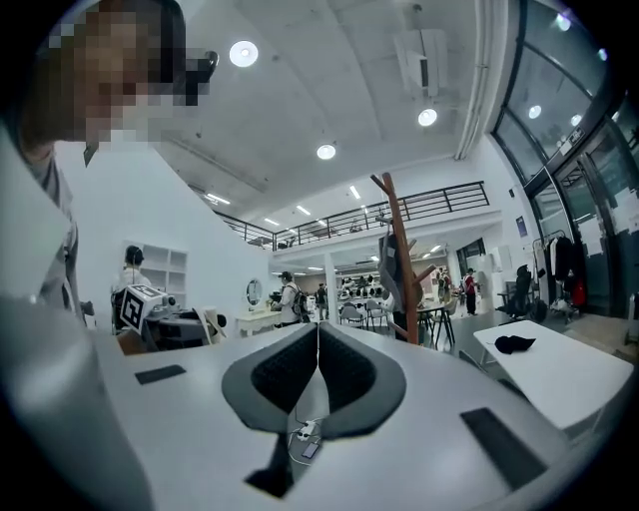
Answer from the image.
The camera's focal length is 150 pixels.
depth at pixel (279, 215): 873 centimetres
the rack at pixel (406, 286) z-depth: 43 centimetres
pixel (261, 158) depth estimate: 514 centimetres
